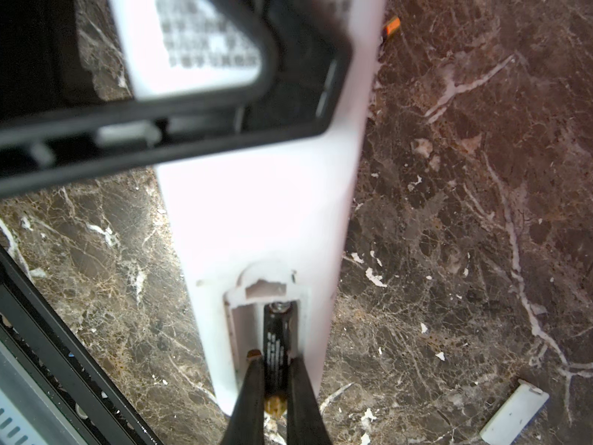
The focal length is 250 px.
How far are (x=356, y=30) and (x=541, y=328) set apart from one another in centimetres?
28.4

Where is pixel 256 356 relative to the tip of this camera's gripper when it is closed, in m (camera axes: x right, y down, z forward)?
(-0.004, -0.009, -0.006)

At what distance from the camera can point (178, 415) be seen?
0.22 meters

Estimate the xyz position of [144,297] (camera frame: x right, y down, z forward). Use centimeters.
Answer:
(-13.5, 6.3, 20.7)

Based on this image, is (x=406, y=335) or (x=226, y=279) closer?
(x=226, y=279)

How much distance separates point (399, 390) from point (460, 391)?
52 millimetres

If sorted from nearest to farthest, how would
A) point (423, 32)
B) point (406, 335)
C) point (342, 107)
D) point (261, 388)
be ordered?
point (342, 107) → point (261, 388) → point (423, 32) → point (406, 335)

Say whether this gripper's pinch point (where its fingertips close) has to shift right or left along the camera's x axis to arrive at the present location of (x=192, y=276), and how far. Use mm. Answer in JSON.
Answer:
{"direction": "left", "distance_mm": 17}

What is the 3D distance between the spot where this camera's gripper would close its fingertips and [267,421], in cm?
17.7

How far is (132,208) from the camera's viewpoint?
0.654 feet

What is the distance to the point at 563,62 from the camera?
0.20 m

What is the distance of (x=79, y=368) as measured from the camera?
215 millimetres

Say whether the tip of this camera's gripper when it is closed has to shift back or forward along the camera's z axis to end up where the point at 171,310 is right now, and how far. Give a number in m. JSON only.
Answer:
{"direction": "forward", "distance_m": 0.117}

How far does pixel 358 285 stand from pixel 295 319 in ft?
0.47

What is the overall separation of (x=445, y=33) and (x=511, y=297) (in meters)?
0.20

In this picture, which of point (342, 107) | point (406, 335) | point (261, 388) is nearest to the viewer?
point (342, 107)

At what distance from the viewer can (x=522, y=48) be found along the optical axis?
20.1 centimetres

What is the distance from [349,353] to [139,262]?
197mm

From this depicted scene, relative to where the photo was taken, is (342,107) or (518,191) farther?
(518,191)

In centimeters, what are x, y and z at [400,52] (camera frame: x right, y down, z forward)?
(7.5, -11.7, 19.7)

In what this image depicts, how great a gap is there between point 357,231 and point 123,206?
19.7 centimetres

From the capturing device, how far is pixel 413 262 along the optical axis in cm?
21.3

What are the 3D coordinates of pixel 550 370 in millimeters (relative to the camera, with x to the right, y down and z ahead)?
(213, 117, 228)

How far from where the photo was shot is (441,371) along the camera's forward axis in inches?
8.83

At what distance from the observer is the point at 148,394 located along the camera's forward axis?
21.6 centimetres

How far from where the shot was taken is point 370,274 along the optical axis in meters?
0.21

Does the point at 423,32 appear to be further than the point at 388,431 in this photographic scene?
No
